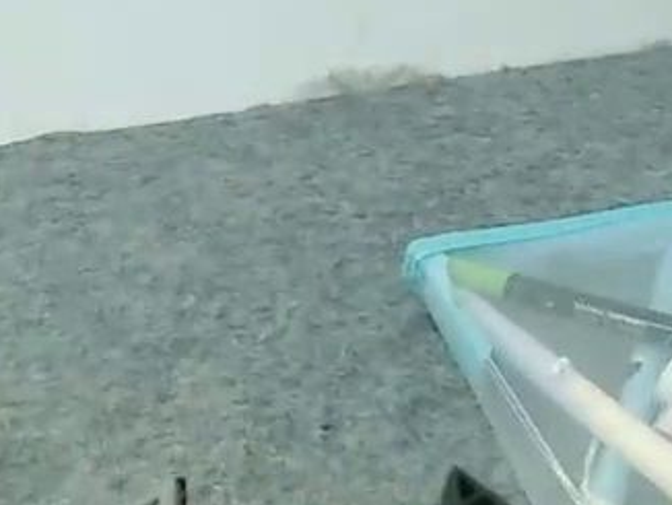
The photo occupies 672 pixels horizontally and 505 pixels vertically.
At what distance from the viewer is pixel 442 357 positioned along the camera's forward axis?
300mm

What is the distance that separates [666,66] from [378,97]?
0.12 m

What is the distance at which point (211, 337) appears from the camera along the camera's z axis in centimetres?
31.9

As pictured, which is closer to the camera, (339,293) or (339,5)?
(339,293)

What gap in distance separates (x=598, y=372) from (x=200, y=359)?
5.07 inches

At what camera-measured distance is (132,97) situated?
442 mm

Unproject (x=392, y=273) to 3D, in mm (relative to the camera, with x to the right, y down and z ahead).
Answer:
(20, 7, 335)

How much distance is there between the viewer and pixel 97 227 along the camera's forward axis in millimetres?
373

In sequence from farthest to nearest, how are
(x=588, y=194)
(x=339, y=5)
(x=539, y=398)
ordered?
(x=339, y=5) → (x=588, y=194) → (x=539, y=398)

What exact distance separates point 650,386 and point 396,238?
108 mm

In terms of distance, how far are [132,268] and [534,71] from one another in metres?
0.20

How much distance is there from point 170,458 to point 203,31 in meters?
0.22

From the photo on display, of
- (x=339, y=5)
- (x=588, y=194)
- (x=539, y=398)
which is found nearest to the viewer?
(x=539, y=398)

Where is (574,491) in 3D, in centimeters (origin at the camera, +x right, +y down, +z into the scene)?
(6.7, 6.7, 25.8)

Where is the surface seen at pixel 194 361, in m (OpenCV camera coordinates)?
(-0.048, 0.037, 0.311)

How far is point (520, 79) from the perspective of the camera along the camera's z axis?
1.384 ft

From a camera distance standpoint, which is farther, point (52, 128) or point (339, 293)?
point (52, 128)

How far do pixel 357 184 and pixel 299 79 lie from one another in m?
0.08

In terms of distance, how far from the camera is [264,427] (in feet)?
0.94

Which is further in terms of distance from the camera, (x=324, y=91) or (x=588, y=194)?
(x=324, y=91)

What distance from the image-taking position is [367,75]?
0.43 meters

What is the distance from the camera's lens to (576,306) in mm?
312

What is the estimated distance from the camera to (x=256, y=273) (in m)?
0.34
